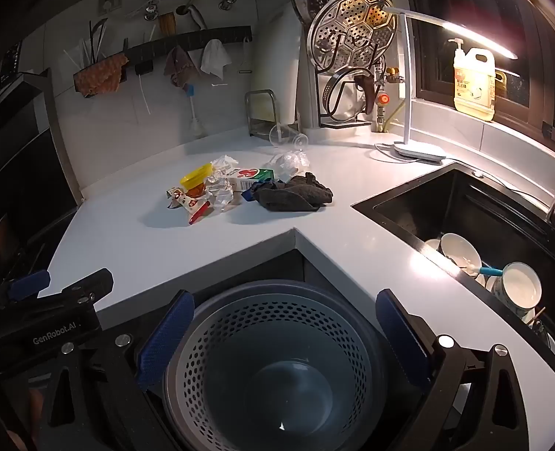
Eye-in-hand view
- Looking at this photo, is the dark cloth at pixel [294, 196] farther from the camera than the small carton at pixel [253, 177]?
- No
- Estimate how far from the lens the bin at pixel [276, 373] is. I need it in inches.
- 16 inches
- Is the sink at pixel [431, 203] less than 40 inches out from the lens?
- Yes
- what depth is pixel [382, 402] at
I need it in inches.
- 6 inches
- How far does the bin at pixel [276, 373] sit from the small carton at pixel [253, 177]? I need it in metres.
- 0.39 metres
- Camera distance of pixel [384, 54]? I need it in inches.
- 21 inches
